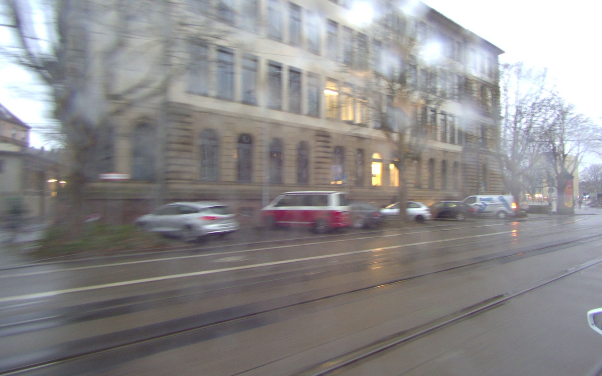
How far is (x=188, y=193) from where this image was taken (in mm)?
16839

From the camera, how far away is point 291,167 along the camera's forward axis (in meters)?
21.1

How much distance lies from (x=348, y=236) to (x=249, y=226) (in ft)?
19.6

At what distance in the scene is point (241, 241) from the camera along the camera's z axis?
38.0ft

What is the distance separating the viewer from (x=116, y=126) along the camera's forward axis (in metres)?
15.9

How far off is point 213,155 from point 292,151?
518 centimetres

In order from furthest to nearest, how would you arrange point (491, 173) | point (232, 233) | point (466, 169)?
point (491, 173) > point (466, 169) > point (232, 233)

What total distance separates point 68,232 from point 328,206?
984 centimetres

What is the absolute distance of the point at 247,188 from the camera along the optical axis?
19068mm

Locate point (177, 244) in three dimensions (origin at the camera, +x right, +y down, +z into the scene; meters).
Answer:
(-4.29, 1.76, 10.50)

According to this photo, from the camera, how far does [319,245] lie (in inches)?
580

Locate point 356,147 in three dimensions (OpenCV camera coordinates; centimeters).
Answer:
(443, -344, 2562)

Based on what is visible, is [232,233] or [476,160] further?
[476,160]

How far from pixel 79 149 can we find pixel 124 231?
9.25ft

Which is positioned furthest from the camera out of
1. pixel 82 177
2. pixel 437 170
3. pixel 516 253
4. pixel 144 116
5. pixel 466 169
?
pixel 466 169

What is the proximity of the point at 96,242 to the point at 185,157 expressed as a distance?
824cm

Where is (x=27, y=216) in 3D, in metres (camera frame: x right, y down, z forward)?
(-10.10, 0.94, 11.29)

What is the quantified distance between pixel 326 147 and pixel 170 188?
11.2 meters

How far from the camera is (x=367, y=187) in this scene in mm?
25359

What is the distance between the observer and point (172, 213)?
39.2 ft

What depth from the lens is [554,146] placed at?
35.6m

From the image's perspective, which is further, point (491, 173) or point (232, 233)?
point (491, 173)

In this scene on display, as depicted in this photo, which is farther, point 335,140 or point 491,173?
point 491,173
